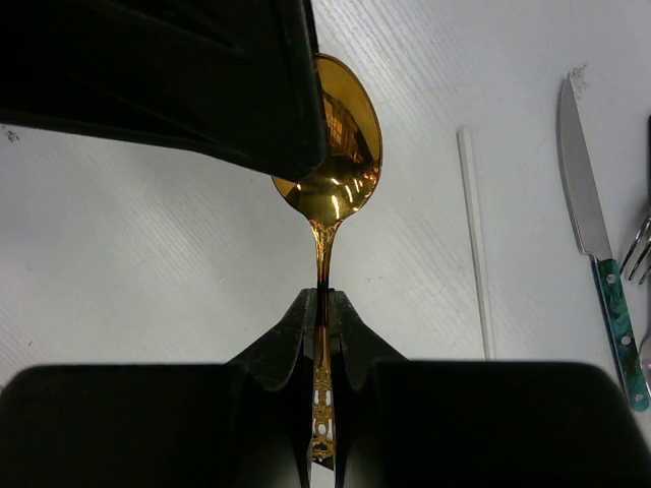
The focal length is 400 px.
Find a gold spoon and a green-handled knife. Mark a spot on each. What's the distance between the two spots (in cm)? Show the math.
Gold spoon: pixel (340, 187), depth ≈ 12.1 cm
Green-handled knife: pixel (580, 185), depth ≈ 25.2 cm
Gap across the image ≈ 16.0 cm
Depth gap = 25.2 - 12.1 = 13.1 cm
Total distance = √(gap across the image² + depth gap²) = √(16.0² + 13.1²) = 20.7 cm
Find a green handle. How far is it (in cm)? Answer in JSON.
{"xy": [606, 269], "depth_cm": 25.8}
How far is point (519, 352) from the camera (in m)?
0.278
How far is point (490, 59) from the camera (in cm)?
24.0
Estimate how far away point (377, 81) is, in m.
0.244
